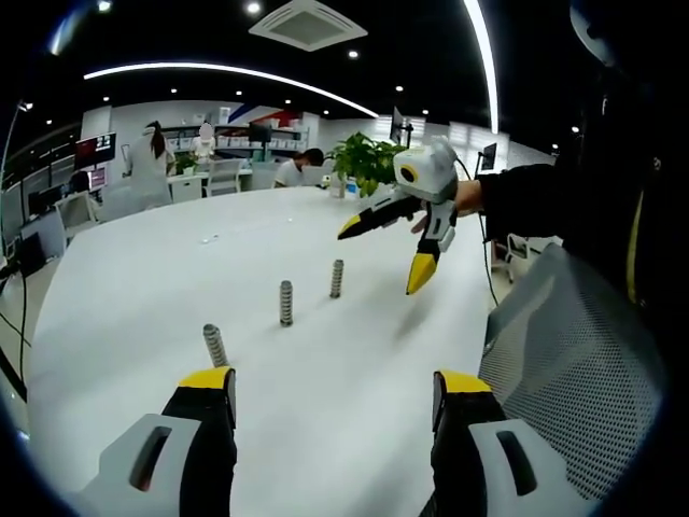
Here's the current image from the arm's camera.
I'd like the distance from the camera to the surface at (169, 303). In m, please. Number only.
0.263

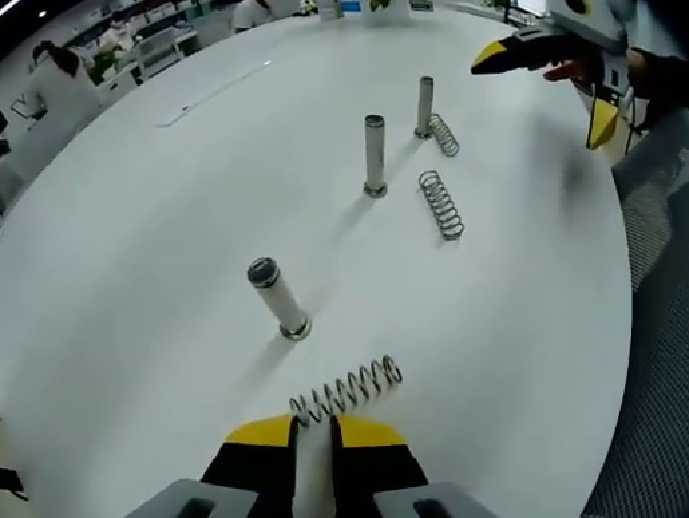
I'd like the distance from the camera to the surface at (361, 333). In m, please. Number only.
0.143

